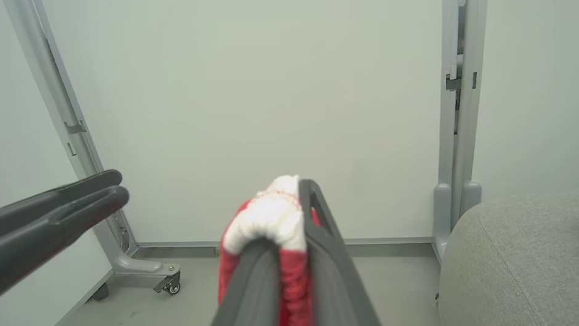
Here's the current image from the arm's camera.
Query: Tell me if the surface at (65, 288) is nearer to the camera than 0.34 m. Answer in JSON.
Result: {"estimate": false}
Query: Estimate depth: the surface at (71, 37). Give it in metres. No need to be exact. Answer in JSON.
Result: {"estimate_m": 0.74}
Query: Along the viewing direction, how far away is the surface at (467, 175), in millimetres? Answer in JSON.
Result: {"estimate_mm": 703}
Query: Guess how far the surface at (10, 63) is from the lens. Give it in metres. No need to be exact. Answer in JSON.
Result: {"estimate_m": 0.62}
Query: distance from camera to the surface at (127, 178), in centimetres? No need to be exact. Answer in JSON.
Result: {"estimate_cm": 87}
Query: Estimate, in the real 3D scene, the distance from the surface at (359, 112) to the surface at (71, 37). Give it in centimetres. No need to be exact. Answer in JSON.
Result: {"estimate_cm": 74}
